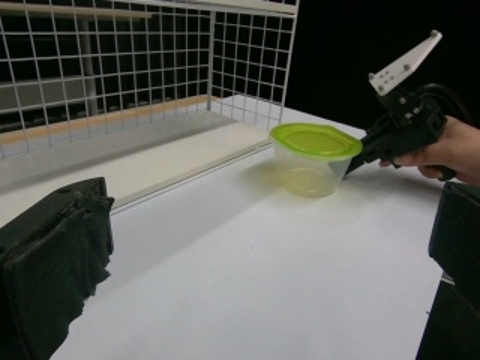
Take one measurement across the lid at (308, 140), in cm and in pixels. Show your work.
Actual size ≈ 11.3 cm
Endpoints: (270, 137), (361, 145)
Size in the image = √((361 − 270)² + (145 − 137)²) = 91 px
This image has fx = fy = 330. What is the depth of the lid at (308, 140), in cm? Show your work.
Depth = focal length × actual size / size in the image = 330 × 11.3 / 91 = 41.0 cm
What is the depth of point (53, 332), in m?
0.07
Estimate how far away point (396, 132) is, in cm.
37.7
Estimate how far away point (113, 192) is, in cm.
32.8
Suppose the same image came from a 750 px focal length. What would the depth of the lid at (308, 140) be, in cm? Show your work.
Depth = focal length × actual size / size in the image = 750 × 11.3 / 91 = 93.1 cm
